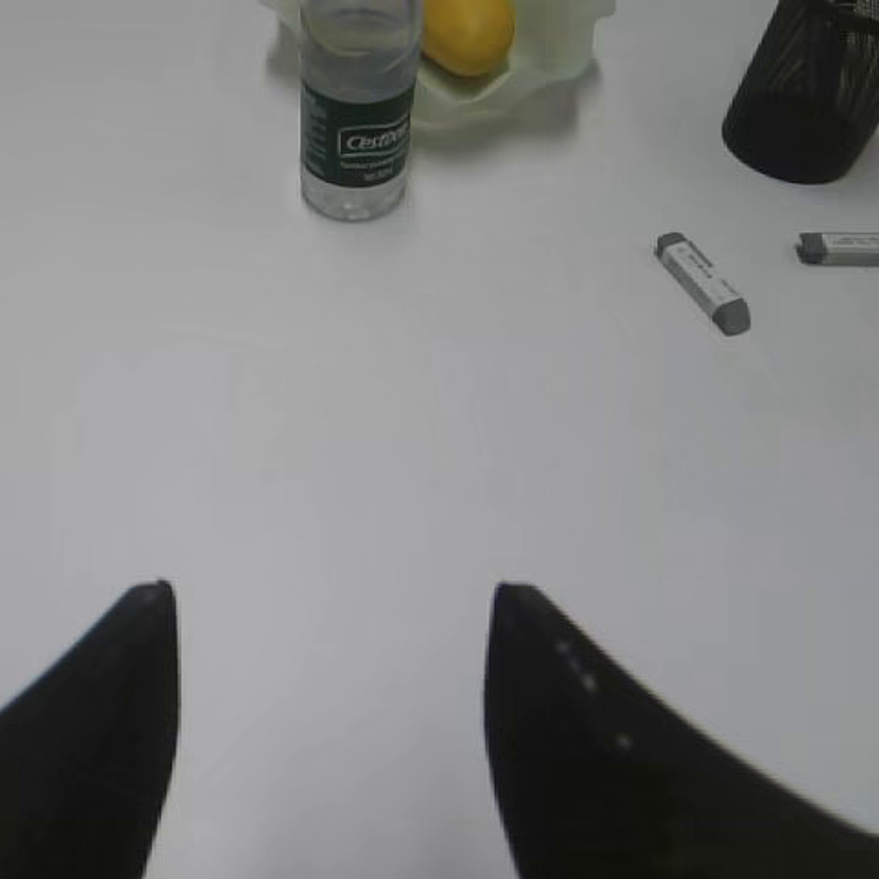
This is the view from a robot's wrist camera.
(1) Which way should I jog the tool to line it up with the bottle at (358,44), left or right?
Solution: Right.
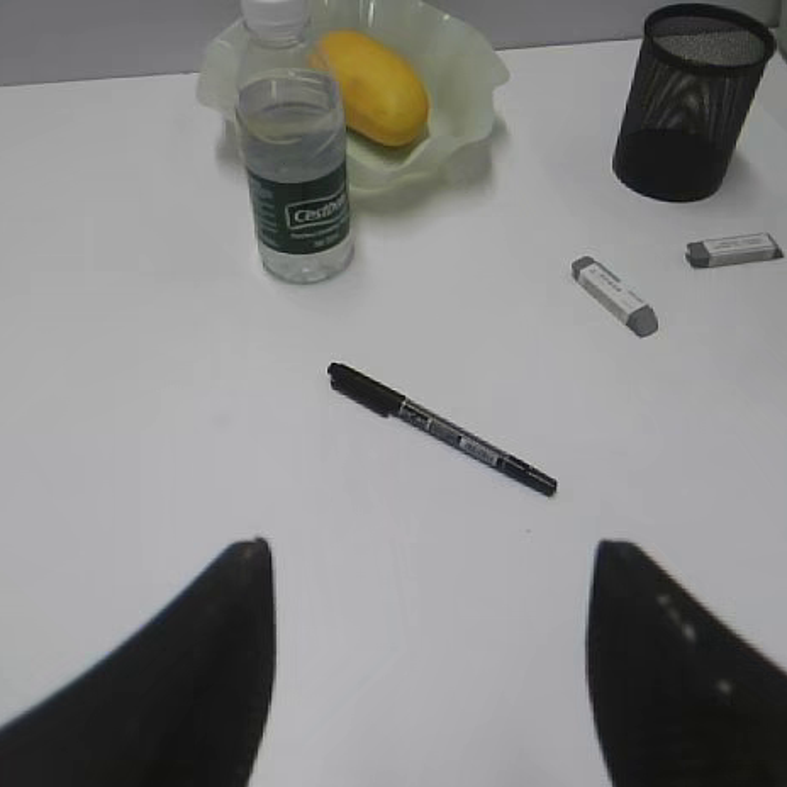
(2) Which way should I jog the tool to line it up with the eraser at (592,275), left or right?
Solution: Right.
